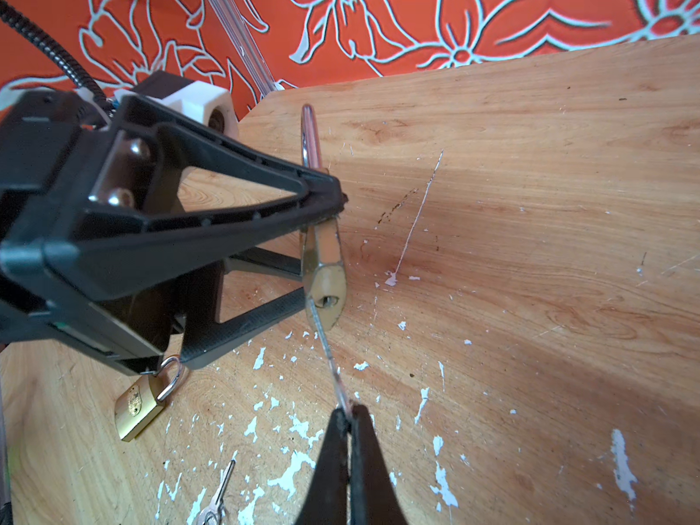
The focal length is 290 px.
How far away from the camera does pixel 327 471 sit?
69 mm

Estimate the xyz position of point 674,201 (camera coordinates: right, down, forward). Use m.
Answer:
(0.237, -0.042, 0.214)

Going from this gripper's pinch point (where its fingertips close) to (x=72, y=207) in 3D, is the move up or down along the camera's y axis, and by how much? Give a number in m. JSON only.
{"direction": "up", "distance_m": 0.061}

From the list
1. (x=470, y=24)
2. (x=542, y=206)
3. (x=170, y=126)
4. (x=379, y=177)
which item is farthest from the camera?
(x=470, y=24)

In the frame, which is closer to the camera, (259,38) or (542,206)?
(542,206)

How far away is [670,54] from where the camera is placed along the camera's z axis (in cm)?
29.4

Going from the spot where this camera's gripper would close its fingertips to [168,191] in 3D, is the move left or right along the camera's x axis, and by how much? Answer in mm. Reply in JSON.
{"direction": "left", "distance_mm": 62}

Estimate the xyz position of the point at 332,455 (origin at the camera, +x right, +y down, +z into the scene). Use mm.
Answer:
(-4, 44, 74)

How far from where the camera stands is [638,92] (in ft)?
0.930

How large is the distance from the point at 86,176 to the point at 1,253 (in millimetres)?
25

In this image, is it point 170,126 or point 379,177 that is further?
point 379,177

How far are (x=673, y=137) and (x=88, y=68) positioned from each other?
818 millimetres

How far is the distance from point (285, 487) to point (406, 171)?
30.7 cm

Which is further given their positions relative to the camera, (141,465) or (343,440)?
(141,465)

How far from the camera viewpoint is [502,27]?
40.7 centimetres

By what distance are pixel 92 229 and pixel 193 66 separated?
0.741m

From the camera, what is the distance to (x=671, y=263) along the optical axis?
19.4cm

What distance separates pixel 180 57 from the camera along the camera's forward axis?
2.013 feet

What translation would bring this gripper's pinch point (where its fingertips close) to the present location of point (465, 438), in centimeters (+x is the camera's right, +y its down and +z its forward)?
(7.2, 5.3, 8.8)

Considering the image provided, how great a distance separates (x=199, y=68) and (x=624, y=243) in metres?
0.794

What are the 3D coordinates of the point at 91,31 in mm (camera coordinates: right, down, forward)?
(-455, -382, 506)

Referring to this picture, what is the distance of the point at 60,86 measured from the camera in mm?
495

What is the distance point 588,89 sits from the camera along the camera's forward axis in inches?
12.29

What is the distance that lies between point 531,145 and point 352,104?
1.053ft

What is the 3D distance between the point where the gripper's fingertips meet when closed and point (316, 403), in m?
0.149

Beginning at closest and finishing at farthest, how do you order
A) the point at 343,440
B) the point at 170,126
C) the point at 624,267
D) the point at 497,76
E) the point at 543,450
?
the point at 343,440 → the point at 170,126 → the point at 543,450 → the point at 624,267 → the point at 497,76

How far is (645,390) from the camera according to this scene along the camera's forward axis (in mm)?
165
